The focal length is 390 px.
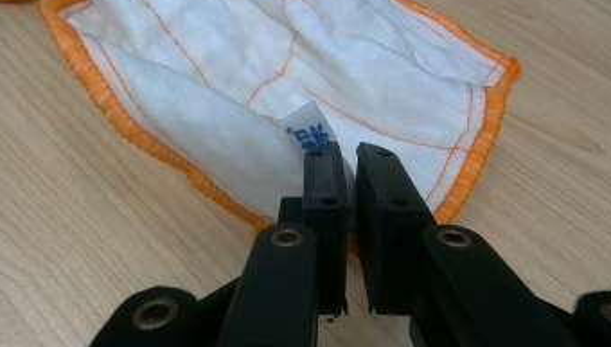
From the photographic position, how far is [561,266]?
0.152 metres

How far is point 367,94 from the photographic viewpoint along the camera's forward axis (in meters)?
0.145

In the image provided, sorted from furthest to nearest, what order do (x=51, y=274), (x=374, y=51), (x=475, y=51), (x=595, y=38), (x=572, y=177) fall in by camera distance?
(x=595, y=38), (x=475, y=51), (x=572, y=177), (x=374, y=51), (x=51, y=274)

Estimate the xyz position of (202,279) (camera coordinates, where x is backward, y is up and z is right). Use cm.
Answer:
(-13.4, -3.6, -3.5)

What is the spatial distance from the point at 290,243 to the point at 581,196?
0.159 metres

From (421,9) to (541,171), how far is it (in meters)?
0.103

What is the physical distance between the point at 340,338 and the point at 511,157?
0.363 ft

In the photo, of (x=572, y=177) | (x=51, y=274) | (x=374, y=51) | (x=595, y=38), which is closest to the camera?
(x=51, y=274)

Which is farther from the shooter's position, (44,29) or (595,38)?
(595,38)

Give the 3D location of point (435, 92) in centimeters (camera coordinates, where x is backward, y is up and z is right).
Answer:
(-14.2, 3.0, 4.8)

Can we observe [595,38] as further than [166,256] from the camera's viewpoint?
Yes

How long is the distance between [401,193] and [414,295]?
0.80 inches

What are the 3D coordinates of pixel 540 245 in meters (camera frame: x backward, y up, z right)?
(-0.155, -0.029, 0.093)

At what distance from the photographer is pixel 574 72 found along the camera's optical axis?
0.206 meters

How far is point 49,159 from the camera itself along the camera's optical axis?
14.8cm

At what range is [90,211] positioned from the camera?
14.1cm

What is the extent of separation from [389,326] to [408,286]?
64 millimetres

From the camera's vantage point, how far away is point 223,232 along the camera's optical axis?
0.468 ft

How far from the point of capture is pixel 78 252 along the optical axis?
13.4 centimetres

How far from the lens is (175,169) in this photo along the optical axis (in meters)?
0.152

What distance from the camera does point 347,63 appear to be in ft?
0.486

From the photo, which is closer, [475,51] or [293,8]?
[293,8]

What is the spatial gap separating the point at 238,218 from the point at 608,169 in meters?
0.168
